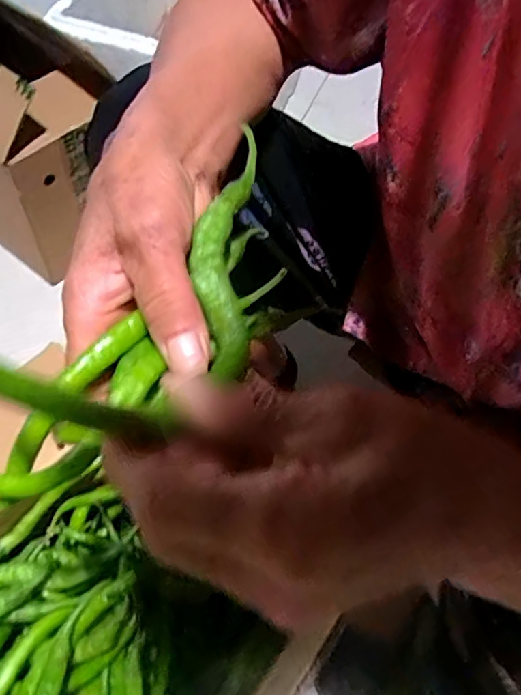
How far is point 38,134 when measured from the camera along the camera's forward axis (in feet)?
2.221

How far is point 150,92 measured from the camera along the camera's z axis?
0.267 m

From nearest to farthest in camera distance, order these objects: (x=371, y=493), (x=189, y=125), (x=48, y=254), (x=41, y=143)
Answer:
(x=371, y=493), (x=189, y=125), (x=41, y=143), (x=48, y=254)

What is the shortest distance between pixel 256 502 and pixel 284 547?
1.4 centimetres

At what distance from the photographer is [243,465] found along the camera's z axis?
163 millimetres

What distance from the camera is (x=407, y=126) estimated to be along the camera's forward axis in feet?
1.027

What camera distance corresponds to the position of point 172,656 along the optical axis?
0.338 meters

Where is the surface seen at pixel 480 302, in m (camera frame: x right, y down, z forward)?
(0.141, -0.029, 0.343)

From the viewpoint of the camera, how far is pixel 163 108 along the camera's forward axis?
25.8 centimetres

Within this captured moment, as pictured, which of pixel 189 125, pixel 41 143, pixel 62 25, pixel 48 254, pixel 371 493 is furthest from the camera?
pixel 62 25

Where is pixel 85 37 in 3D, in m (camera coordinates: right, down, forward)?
(-0.286, -0.505, 0.874)

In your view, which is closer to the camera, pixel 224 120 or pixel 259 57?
pixel 224 120

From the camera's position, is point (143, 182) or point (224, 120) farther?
point (224, 120)

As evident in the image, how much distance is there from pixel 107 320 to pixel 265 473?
0.335 feet

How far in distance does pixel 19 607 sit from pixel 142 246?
0.261 metres

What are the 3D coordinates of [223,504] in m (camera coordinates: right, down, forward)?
(-0.011, 0.044, 0.152)

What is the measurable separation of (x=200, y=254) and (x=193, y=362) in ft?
0.169

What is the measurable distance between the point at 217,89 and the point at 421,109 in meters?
0.115

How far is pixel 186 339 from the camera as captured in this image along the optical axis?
0.209m

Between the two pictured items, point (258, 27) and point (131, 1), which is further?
point (131, 1)

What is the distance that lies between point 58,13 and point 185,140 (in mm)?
867

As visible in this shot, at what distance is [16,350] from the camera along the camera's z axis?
2.962 ft

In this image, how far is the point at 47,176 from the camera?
70.3 cm
